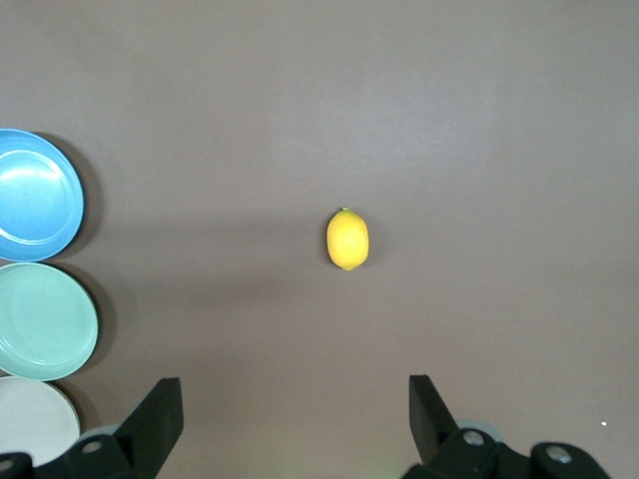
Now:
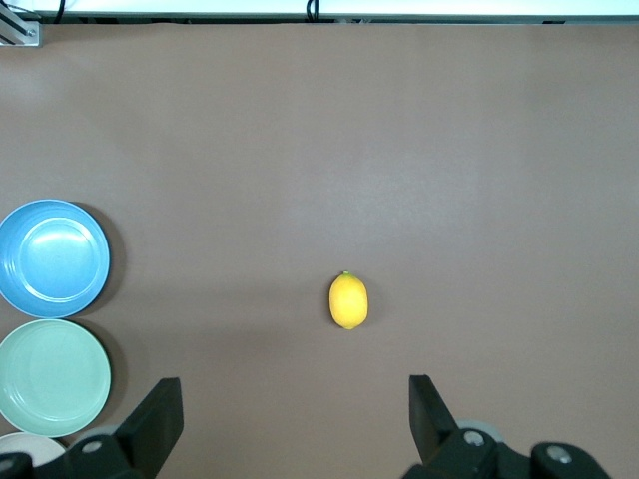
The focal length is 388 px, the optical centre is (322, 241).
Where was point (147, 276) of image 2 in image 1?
[127, 215]
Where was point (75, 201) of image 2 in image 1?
[37, 131]
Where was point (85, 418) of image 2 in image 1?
[75, 362]
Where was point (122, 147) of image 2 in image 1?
[85, 65]
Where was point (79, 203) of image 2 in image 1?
[42, 133]
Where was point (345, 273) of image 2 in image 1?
[345, 210]
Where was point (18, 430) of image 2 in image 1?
[8, 374]
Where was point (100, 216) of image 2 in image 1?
[68, 148]
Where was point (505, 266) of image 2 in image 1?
[520, 202]
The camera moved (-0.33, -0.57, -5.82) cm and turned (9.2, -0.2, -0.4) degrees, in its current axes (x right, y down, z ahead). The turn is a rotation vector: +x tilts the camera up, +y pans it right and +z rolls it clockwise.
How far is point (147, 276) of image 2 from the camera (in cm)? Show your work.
Match in image 1: (127, 215)
Lens distortion: small
Corrected for the turn = (127, 215) rotated by (-9.2, 0.2, 0.4) degrees = (128, 276)
Disparity in x = 128 - 147 = -19 px
Pixels from centre = 128 - 322 = -194 px
Depth = (focal length * move right - pixels from centre * move ahead) / disparity = (388 * (-0.33) - (-194) * (-5.82)) / (-19) = (-128.04 - 1129.08) / (-19) = -1257.12 / (-19) = 66.2 cm
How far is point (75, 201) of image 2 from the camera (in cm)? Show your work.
Match in image 1: (37, 131)
Lens distortion: small
Corrected for the turn = (37, 131) rotated by (-9.2, 0.2, 0.4) degrees = (49, 194)
Disparity in x = 49 - 75 = -26 px
Pixels from centre = 49 - 322 = -273 px
Depth = (focal length * move right - pixels from centre * move ahead) / disparity = (388 * (-0.33) - (-273) * (-5.82)) / (-26) = (-128.04 - 1588.86) / (-26) = -1716.9 / (-26) = 66.0 cm
